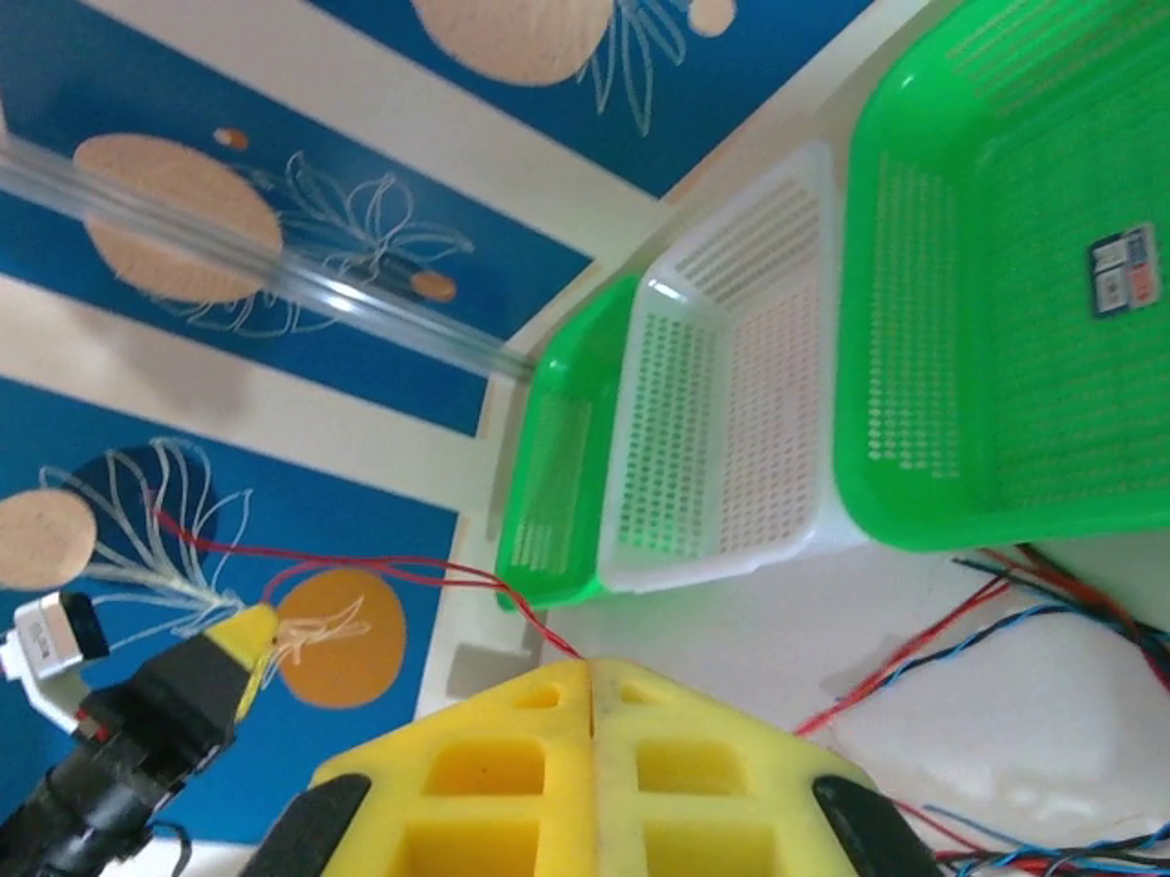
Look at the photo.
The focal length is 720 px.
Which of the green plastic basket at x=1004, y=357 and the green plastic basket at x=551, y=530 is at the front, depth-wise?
The green plastic basket at x=1004, y=357
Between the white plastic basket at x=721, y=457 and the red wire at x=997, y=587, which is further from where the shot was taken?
The white plastic basket
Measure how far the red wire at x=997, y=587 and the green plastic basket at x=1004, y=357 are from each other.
15.3 centimetres
